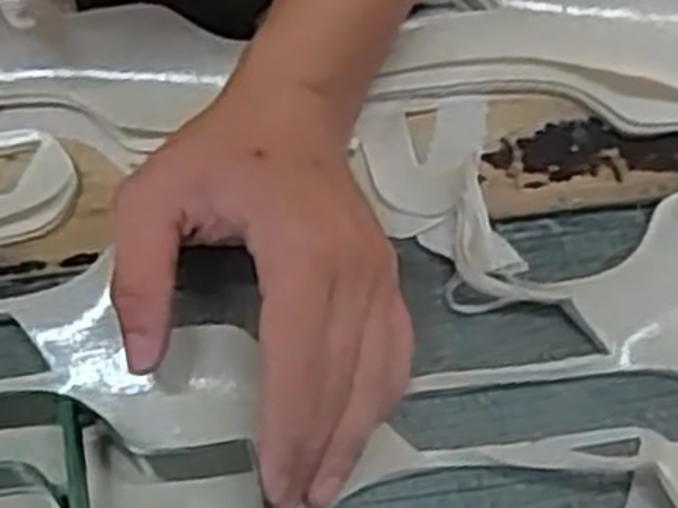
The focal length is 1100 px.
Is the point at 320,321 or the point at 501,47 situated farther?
the point at 501,47

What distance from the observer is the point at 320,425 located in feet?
1.228

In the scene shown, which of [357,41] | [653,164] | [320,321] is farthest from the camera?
[653,164]

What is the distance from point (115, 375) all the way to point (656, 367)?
0.203 metres

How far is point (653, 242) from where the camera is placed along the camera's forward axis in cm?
43.8

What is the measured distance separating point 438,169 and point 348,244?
100 millimetres

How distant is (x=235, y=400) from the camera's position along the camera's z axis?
1.318ft

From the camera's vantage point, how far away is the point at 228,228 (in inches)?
15.31

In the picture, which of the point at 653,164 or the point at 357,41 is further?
the point at 653,164

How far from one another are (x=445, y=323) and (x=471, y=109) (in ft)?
0.339

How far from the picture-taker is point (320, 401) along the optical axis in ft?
1.223

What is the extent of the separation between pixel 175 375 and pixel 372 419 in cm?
7.6

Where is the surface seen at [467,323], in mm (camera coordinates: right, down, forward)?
(50, 27, 434)

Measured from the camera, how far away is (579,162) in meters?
0.474

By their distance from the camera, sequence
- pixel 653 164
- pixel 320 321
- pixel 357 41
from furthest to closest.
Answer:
1. pixel 653 164
2. pixel 357 41
3. pixel 320 321

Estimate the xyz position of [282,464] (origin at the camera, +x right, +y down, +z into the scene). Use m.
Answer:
(-0.019, 0.070, 0.363)

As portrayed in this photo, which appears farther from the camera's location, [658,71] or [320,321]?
[658,71]

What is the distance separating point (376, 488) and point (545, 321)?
9.6 cm

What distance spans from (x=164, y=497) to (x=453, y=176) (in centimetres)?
17.9

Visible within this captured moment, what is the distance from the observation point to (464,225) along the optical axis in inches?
17.04

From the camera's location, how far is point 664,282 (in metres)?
0.429

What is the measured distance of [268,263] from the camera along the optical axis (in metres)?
0.373

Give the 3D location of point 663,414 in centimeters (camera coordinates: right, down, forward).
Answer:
(12.0, 6.0, 41.1)
